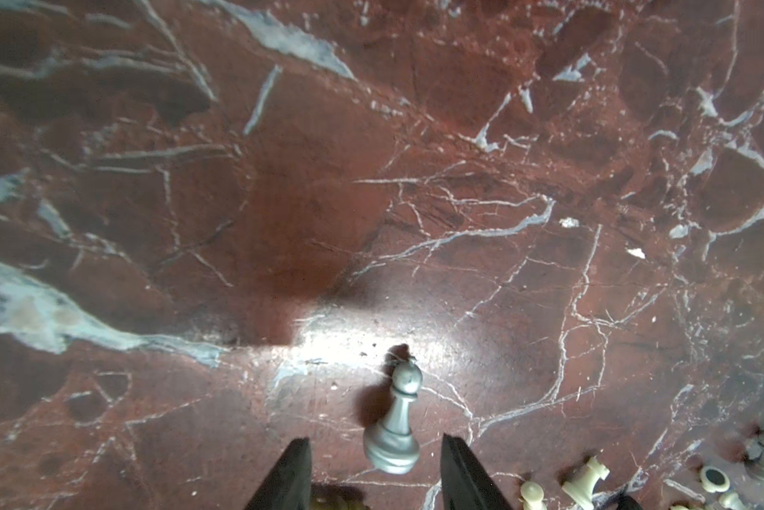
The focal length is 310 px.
Does the toppled silver figurine at [395, 421] lie closer than 20 mm to the tips of the claw? Write 1 for yes and 0 for no.

0

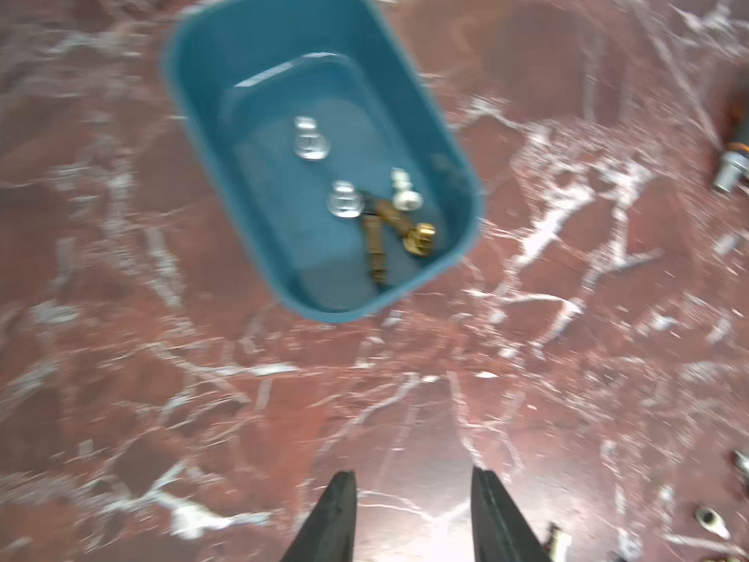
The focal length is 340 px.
Does the teal storage box at [198, 85] lie closer than 100 mm to the tips of the claw? Write 1 for yes and 0 for no.

0

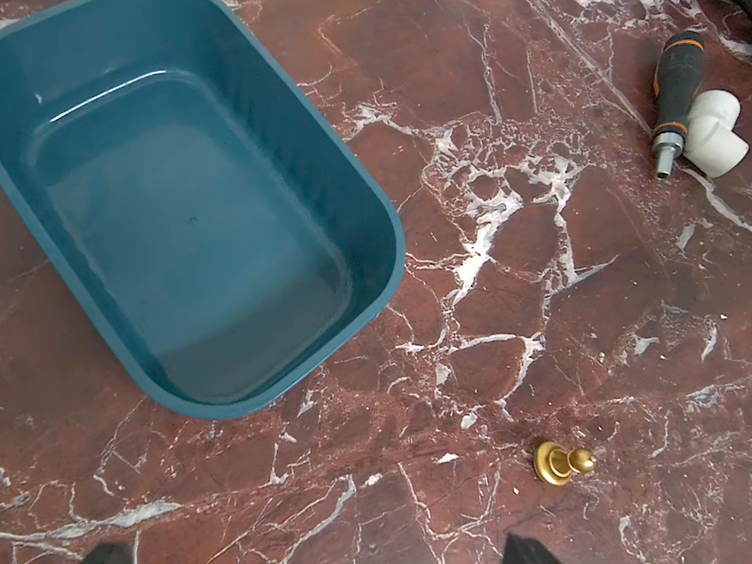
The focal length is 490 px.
Does the storage box at [285, 95] lie closer than 640 mm to the tips of the claw? Write 1 for yes and 0 for no.

1

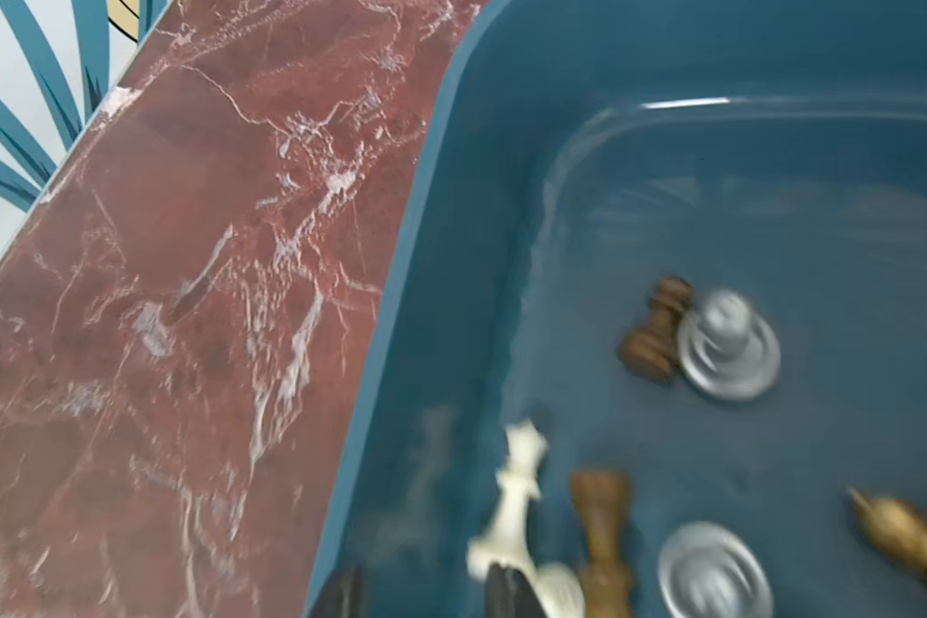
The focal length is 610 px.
Does the teal-blue plastic storage box at [740, 31] lie closer than 100 mm to the tips of the claw? Write 1 for yes and 0 for no.

0

